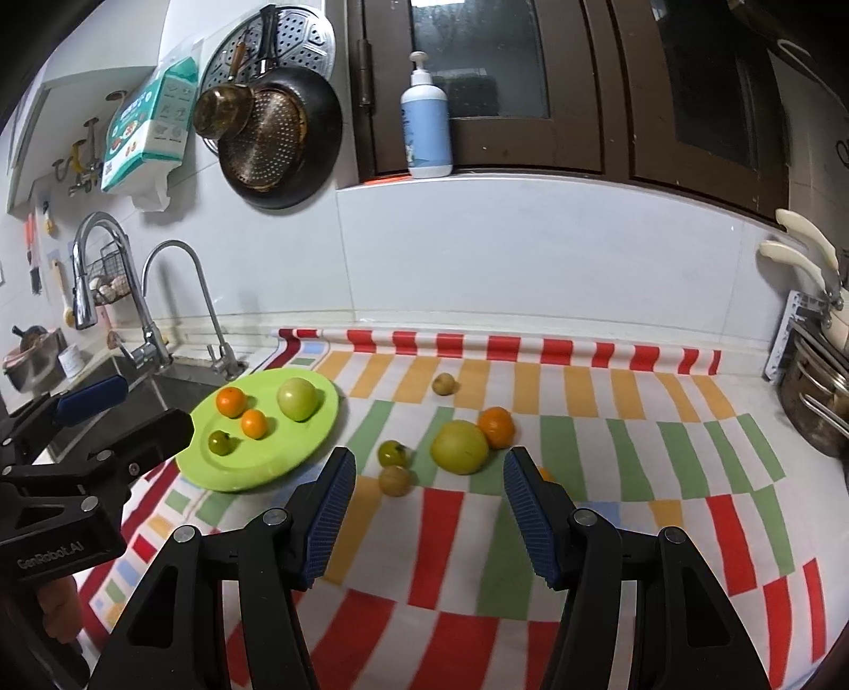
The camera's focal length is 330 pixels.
Input: ok so the green plate at (223,473) and the pale green apple at (299,398), which one is further away from the camera in this shot
Output: The pale green apple is deeper.
Input: Camera-wise, the bench at (584,425) or the large yellow-green fruit at (459,446), which is closer?
Output: The large yellow-green fruit, I think.
